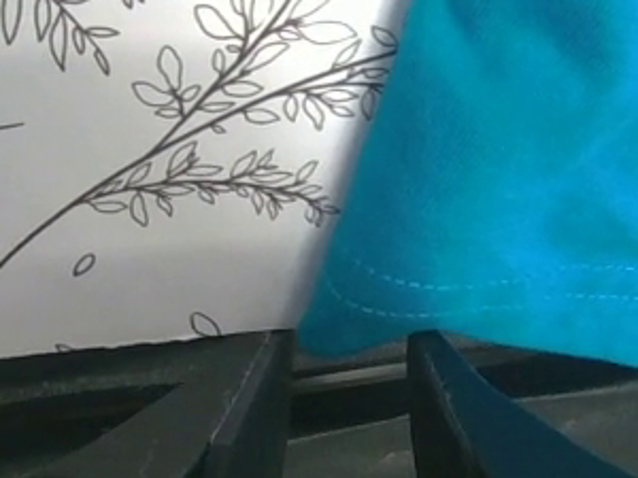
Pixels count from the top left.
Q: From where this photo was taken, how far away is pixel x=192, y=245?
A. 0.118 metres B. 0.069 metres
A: A.
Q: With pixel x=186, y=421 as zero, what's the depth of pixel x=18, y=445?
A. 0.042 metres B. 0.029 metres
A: A.
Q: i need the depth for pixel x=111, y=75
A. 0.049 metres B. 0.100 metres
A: B.
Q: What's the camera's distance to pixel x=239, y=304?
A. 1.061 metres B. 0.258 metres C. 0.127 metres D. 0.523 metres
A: C.
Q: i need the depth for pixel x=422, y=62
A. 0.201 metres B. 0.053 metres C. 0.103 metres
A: C.
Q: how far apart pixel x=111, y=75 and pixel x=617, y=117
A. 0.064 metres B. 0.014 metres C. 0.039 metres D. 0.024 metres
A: A.
